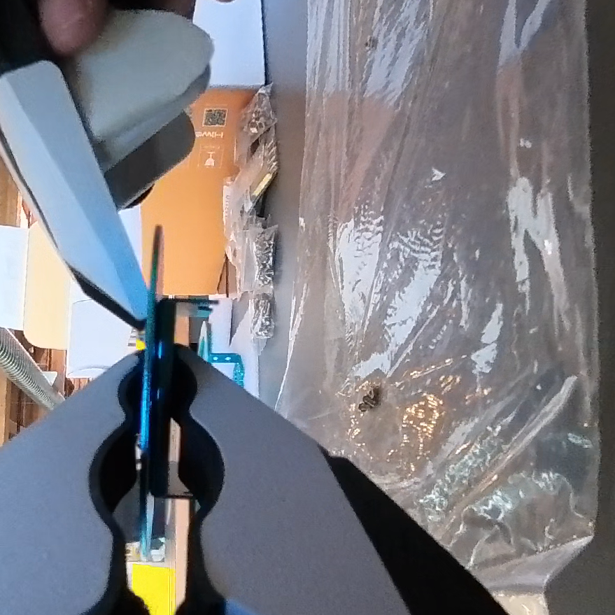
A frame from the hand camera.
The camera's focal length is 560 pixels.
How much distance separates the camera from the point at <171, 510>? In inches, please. 46.7 in.
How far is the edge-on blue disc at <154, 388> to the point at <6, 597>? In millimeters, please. 56 mm.
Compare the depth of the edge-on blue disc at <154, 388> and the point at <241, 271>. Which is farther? The point at <241, 271>.
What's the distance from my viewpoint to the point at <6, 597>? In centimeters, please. 5.9 cm.
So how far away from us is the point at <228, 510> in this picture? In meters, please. 0.081 m.
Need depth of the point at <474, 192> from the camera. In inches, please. 6.2 in.
